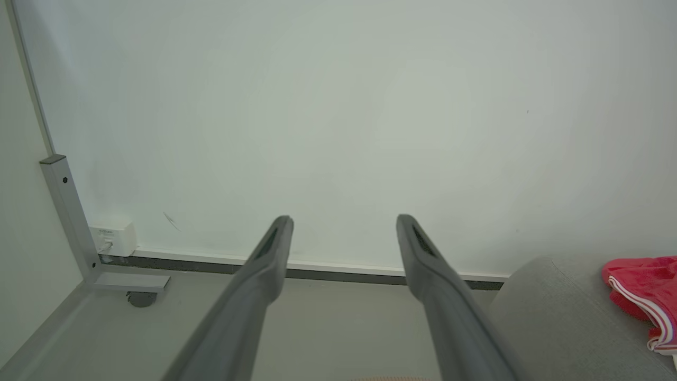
**Question:** How far into the scene is the surface at (405, 204), counting from the camera (mm)? Format: JSON
**Answer:** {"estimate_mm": 724}

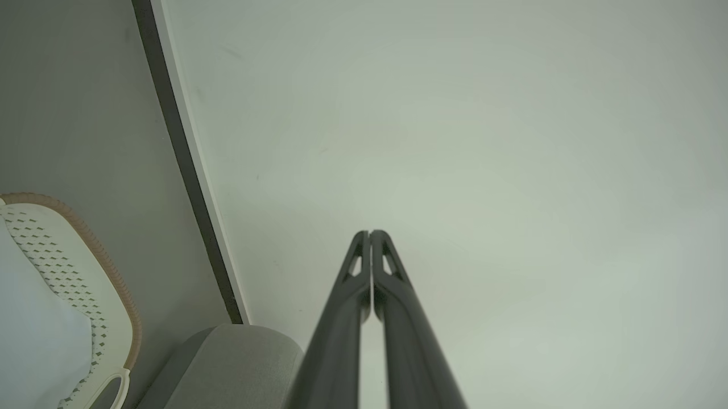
**Question:** How far into the scene is the surface at (141, 237), counting from the camera (mm)? Format: JSON
**Answer:** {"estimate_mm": 588}

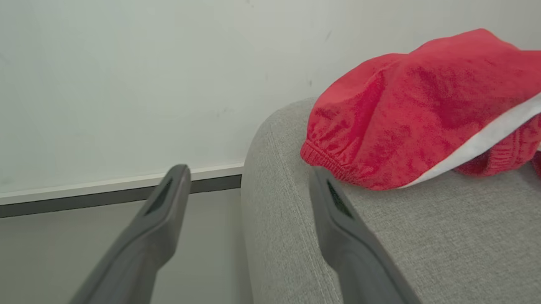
**Question:** How far into the scene is the surface at (52, 247), counting from the camera (mm)? Format: JSON
**Answer:** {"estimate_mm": 598}

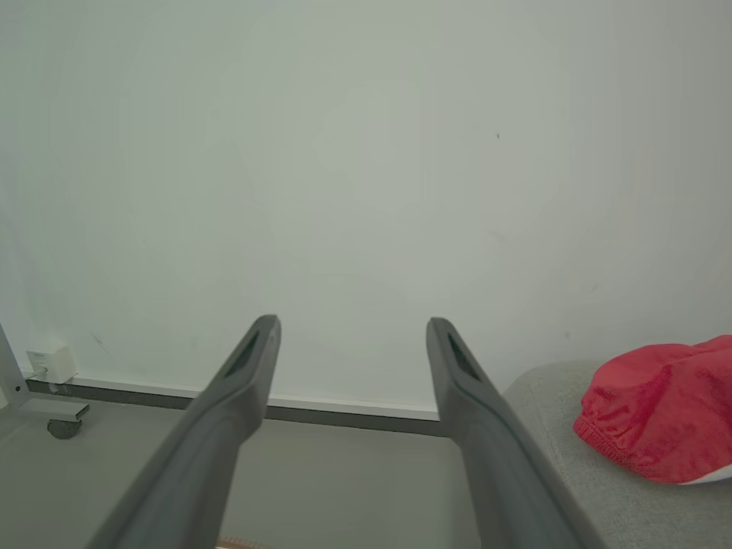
**Question:** How far into the scene is the surface at (51, 524), counting from the camera (mm)? Format: JSON
**Answer:** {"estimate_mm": 596}

